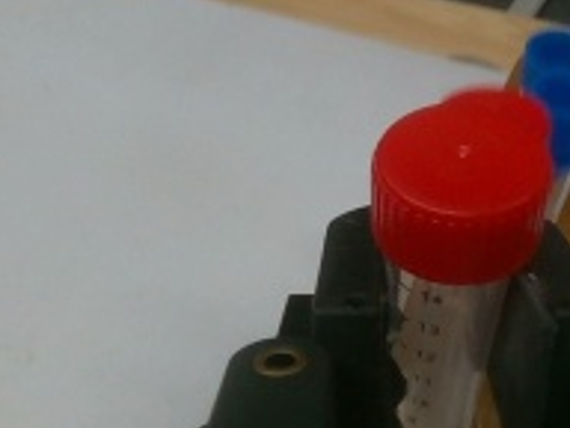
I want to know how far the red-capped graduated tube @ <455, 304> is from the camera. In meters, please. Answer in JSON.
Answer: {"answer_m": 0.078}
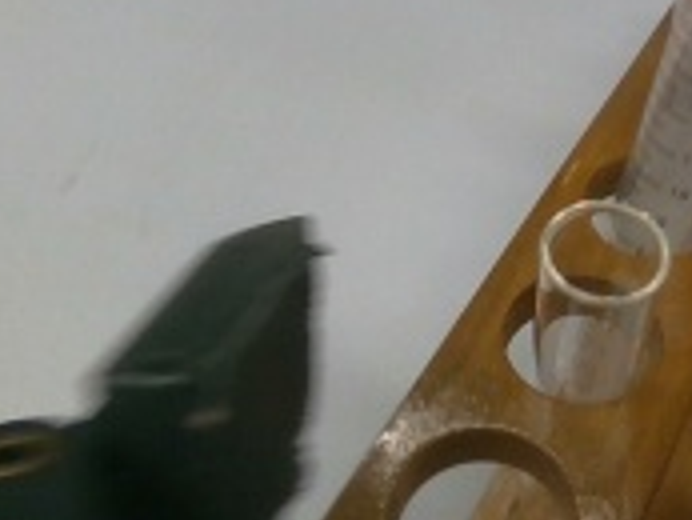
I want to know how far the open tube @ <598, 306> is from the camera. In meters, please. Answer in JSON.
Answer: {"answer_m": 0.096}
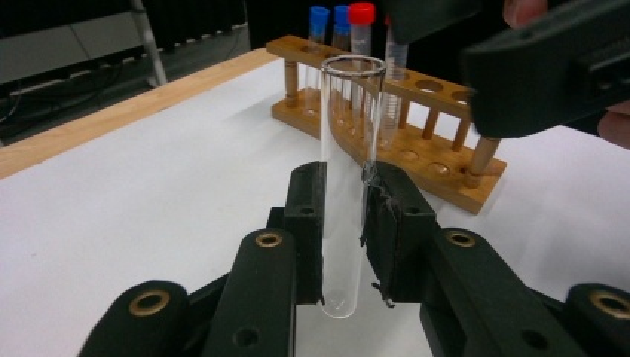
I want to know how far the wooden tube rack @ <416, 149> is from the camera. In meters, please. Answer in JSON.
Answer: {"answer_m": 0.310}
